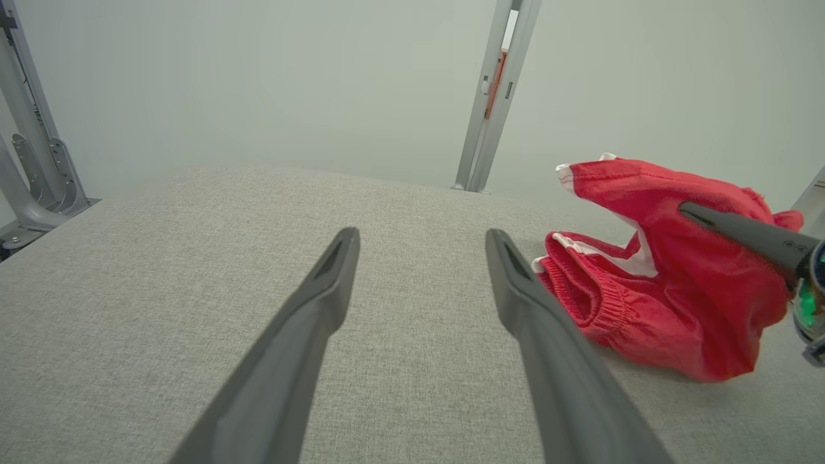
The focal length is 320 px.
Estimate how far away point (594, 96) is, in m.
0.697
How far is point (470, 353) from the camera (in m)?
0.229
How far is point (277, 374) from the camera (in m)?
0.060
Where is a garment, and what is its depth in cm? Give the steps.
Position in the image: (674, 298)
Opposite edges: (640, 362), (688, 173)
Apparent size = √((688 − 640)² + (362 − 173)²) = 195 px
Physical size ≈ 14.0 cm
Depth = focal length × physical size ÷ apparent size = 320 × 14.0 ÷ 195 = 23.0 cm
